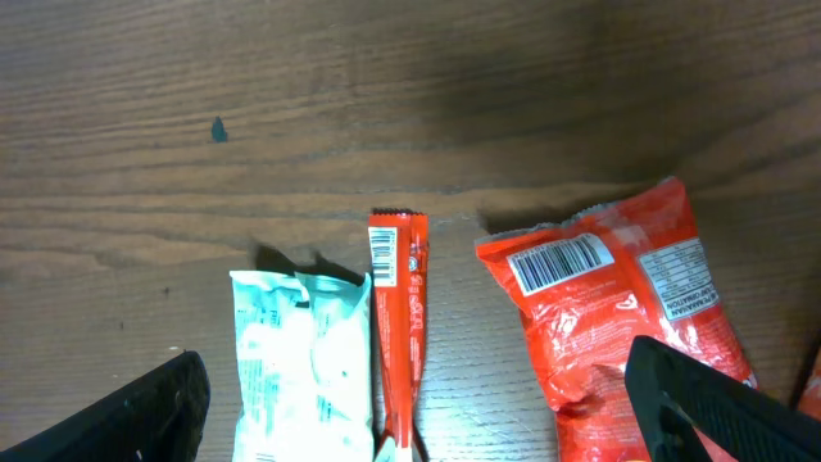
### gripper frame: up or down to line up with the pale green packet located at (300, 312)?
Go down.

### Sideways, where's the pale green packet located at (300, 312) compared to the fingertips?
It's 0.057 m to the left.

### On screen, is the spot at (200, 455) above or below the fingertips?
In the image, the spot at (200, 455) is below the fingertips.

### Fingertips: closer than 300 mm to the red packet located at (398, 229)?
Yes

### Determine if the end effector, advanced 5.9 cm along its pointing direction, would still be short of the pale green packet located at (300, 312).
Yes

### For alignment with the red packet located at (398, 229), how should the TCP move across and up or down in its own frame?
Shift 0.006 m to the left and 0.024 m down.

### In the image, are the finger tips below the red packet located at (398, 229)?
Yes.

